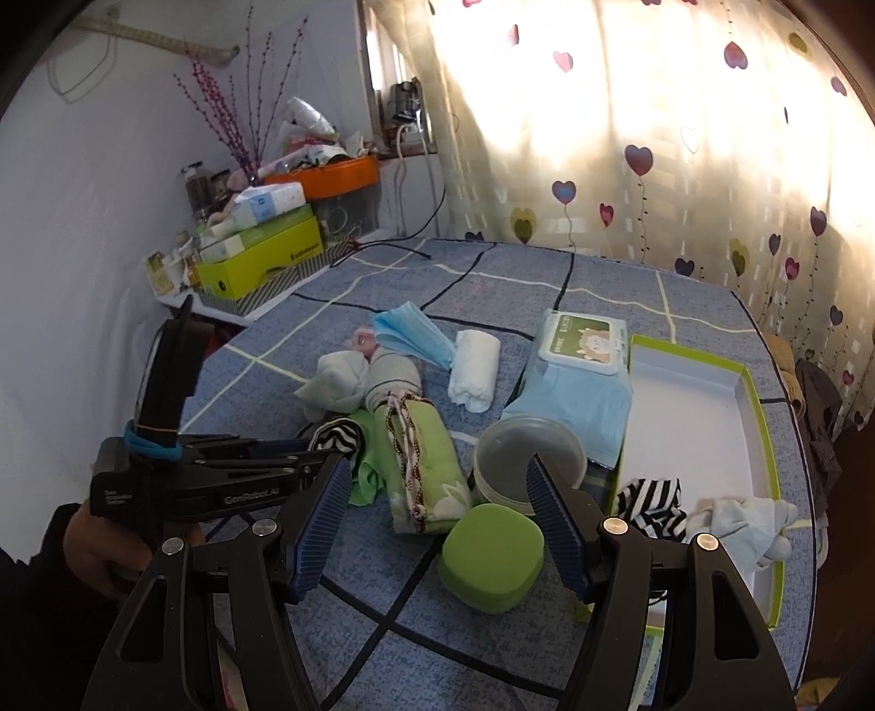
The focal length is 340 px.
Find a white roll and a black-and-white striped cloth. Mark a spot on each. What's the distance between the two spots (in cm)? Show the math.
White roll: pixel (475, 361), depth ≈ 31.9 cm
Black-and-white striped cloth: pixel (648, 505), depth ≈ 17.2 cm
Difference across the image ≈ 13.7 cm
Depth difference = 31.9 - 17.2 = 14.7 cm
Straight-line distance = √(difference across the image² + depth difference²) = √(13.7² + 14.7²) = 20.1 cm
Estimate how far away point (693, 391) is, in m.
0.280
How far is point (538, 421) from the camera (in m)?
0.211
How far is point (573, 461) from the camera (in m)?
0.186
